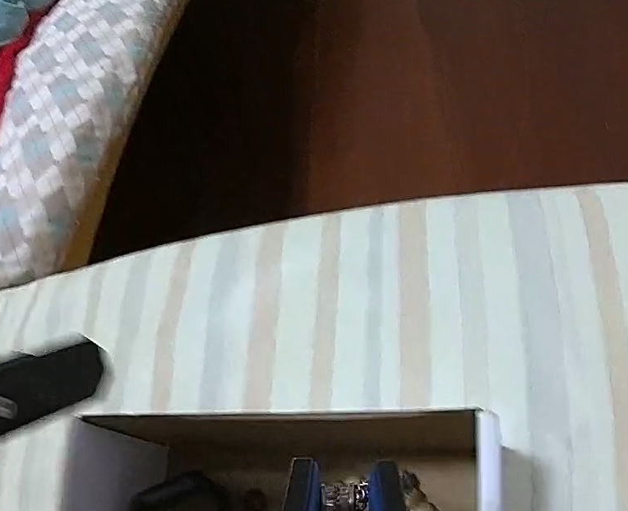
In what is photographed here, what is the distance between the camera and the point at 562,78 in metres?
0.86

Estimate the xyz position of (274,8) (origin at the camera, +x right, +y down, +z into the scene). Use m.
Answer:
(-0.120, -0.728, 1.360)

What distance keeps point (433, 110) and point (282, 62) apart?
44.6cm

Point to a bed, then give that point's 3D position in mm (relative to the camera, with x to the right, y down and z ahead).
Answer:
(83, 116), at (-258, -165, 519)

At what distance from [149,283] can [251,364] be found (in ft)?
0.35

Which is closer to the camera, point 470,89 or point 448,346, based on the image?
point 448,346

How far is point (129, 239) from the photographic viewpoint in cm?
106.6

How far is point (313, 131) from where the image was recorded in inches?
39.88

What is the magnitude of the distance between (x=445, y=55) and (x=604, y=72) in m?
0.33

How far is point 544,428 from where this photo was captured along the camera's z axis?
0.632ft

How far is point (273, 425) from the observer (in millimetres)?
179

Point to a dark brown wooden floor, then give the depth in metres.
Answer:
(469,75), 0.940 metres

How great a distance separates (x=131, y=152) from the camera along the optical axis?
48.68 inches

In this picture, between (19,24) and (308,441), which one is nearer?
(308,441)

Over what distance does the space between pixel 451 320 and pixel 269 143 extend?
0.86 m

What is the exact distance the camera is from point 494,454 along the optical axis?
13.3cm

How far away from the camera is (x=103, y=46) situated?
58.8 centimetres

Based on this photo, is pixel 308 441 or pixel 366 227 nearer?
pixel 308 441

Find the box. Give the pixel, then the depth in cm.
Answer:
(116, 470), 21.4 cm

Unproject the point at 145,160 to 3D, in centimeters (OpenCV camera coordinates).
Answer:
(-41.4, -24.3, 119.4)
